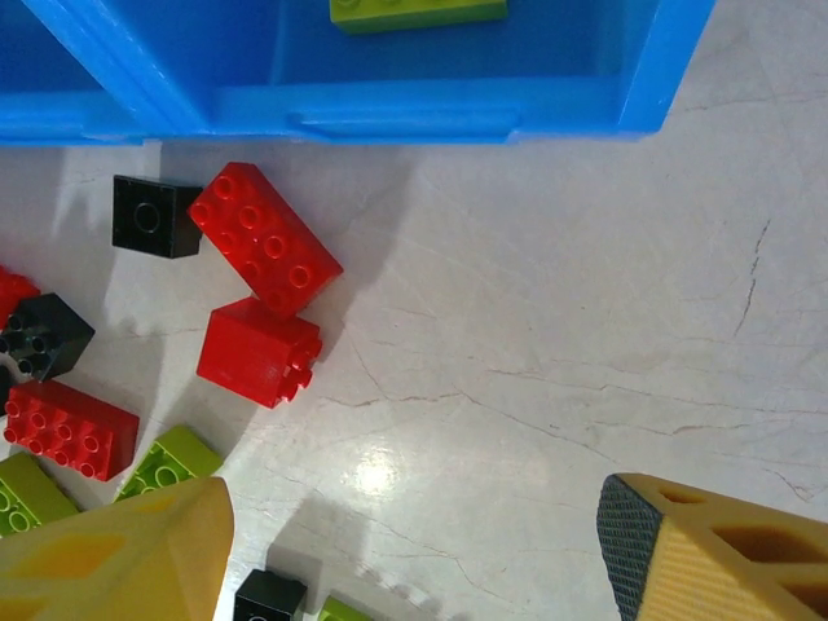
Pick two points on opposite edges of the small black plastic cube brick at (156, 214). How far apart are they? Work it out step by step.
Real size ≈ 3.1 cm
Endpoints: (150, 254), (161, 183)
Apparent size = √((161 - 150)² + (254 - 183)²) = 72 px
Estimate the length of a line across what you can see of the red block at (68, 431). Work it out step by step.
Real size ≈ 3.6 cm
Endpoints: (56, 460), (85, 394)
Apparent size = √((85 - 56)² + (460 - 394)²) = 72 px
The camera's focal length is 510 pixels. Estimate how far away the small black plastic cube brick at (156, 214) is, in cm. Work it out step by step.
Depth = focal length · real size / apparent size = 510 · 3.1 / 72 = 22.0 cm
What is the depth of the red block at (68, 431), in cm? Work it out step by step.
Depth = focal length · real size / apparent size = 510 · 3.6 / 72 = 25.5 cm
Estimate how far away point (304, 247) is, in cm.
21.1
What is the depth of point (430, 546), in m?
0.250
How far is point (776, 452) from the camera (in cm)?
20.5
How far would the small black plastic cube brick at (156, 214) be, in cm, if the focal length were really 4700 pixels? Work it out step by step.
Depth = focal length · real size / apparent size = 4700 · 3.1 / 72 = 202.4 cm
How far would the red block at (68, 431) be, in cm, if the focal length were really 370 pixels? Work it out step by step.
Depth = focal length · real size / apparent size = 370 · 3.6 / 72 = 18.5 cm
